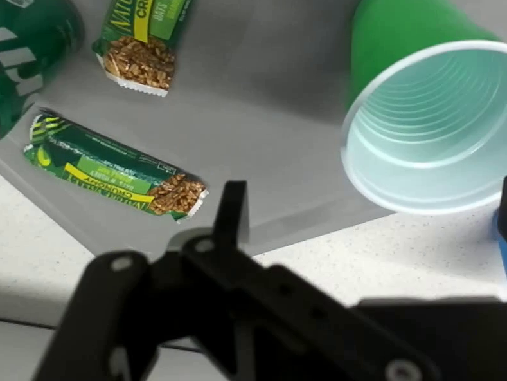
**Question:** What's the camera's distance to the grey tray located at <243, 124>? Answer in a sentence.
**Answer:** The depth is 14 inches.

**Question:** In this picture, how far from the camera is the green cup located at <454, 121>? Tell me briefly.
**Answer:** Looks like 10 inches.

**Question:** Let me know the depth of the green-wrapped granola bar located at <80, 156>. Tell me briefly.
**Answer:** 13 inches, roughly.

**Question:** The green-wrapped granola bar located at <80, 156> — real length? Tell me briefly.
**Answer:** About 5 inches, I think.

